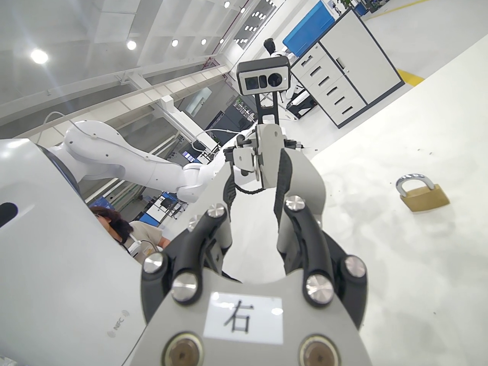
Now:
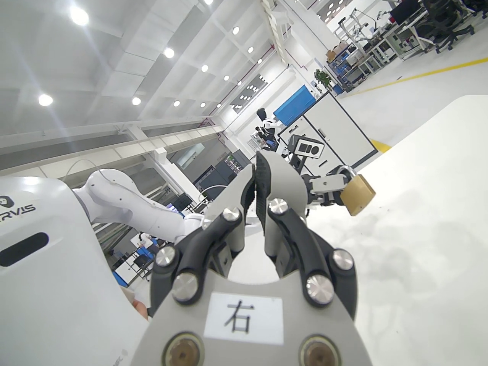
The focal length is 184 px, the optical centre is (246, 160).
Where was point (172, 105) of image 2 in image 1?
[170, 45]
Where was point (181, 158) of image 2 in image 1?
[189, 105]
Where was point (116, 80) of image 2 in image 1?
[104, 23]
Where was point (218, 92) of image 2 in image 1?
[219, 23]
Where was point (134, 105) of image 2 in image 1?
[131, 49]
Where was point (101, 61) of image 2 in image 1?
[83, 2]
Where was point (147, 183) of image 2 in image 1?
[161, 132]
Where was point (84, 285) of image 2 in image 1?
[76, 250]
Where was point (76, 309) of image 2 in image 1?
[70, 275]
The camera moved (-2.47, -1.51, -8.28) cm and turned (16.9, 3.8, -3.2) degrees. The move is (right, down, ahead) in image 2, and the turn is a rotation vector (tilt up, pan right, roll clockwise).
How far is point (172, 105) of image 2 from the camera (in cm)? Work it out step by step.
Same point in image 1: (170, 45)
Lens distortion: small
Corrected for the turn = (170, 45) rotated by (-16.9, -3.8, 3.2) degrees = (171, 105)
Shift in x = 171 - 172 = -1 px, too small to triangulate
Estimated depth: about 508.3 cm
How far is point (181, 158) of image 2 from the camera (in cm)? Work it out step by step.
Same point in image 1: (189, 105)
Lens distortion: small
Corrected for the turn = (189, 105) rotated by (-16.9, -3.8, 3.2) degrees = (180, 157)
Shift in x = 180 - 181 = -1 px, too small to triangulate
Estimated depth: about 614.0 cm
